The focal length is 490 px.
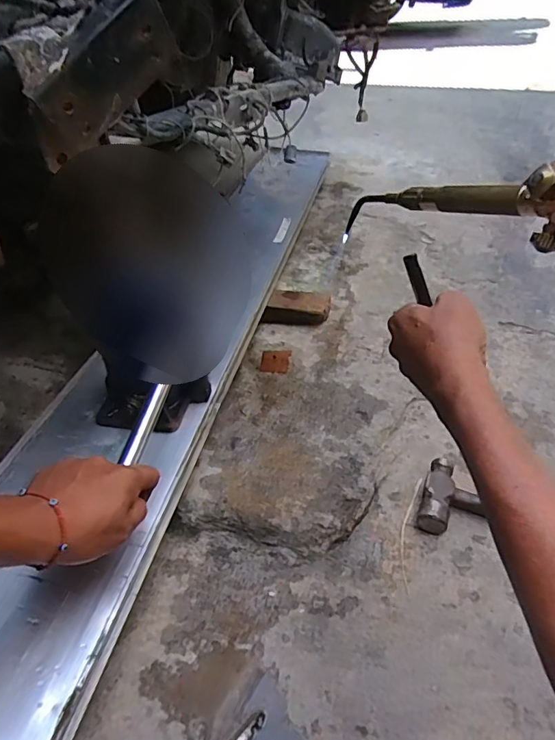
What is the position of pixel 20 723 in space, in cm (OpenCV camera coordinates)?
(-20.3, 28.0, 39.0)

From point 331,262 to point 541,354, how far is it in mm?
471

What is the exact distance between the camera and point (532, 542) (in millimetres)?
267

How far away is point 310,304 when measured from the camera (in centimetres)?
89.3

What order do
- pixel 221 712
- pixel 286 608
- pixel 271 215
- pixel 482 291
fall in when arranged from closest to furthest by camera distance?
pixel 221 712 < pixel 286 608 < pixel 482 291 < pixel 271 215

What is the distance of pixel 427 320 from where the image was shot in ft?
1.25

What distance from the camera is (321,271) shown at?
1.07 meters

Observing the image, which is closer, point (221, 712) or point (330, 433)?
point (221, 712)

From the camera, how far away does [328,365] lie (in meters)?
0.83

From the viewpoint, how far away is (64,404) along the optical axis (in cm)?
66.3

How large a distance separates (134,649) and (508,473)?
1.545ft

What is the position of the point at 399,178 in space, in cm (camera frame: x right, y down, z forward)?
(38.4, -60.0, 151.2)

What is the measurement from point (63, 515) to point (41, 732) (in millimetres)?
171

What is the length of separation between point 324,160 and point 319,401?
1.00 m

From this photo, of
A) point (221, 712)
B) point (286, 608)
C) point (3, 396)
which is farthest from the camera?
point (3, 396)

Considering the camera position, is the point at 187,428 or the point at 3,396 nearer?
the point at 187,428

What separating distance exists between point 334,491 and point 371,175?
1.20m

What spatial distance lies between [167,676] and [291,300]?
615 mm

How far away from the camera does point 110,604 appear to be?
459 millimetres

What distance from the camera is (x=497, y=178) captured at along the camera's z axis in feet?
4.92

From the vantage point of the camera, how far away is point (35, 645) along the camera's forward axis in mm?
432

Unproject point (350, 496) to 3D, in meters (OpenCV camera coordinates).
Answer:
(0.097, 0.168, 0.647)

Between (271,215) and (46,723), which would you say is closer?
(46,723)
